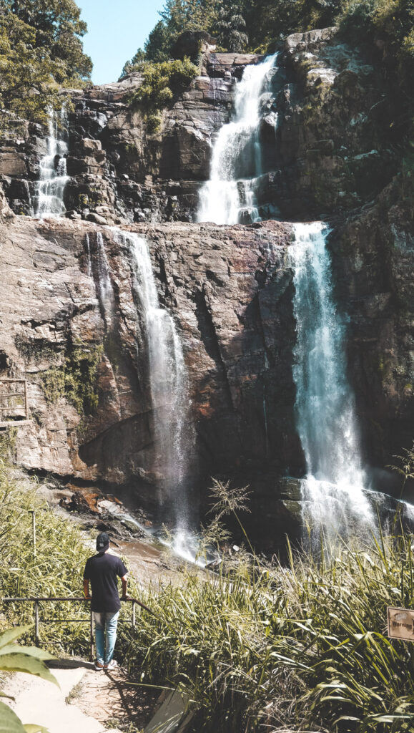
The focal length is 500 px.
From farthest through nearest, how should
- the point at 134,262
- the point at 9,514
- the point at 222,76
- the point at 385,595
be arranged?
the point at 222,76
the point at 134,262
the point at 9,514
the point at 385,595

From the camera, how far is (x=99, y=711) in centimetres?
363

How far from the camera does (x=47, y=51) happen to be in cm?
1616

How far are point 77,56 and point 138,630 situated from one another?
94.3ft

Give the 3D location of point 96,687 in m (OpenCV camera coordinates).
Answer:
(-0.89, 2.59, 4.05)

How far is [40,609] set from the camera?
17.5ft

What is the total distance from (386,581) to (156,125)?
21.1 metres

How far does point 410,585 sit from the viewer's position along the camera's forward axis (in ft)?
8.74

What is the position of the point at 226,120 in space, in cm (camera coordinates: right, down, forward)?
(83, -1056, 2158)

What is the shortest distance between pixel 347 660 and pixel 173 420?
12.0 metres

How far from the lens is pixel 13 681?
3793 millimetres

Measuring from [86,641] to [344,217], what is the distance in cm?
1484

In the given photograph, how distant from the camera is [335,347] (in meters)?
15.1

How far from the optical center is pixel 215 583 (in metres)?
4.34

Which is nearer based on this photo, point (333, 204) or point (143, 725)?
point (143, 725)

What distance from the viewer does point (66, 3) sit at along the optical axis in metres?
23.0

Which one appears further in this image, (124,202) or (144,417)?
(124,202)

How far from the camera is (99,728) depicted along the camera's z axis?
328 cm

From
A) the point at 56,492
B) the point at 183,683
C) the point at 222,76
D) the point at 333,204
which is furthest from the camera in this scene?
the point at 222,76

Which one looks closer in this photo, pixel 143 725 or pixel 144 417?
pixel 143 725

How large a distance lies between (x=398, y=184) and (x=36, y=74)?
35.9ft

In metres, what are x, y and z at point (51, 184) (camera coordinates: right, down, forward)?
(-5.54, -6.47, 17.84)

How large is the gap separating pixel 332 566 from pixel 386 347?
470 inches
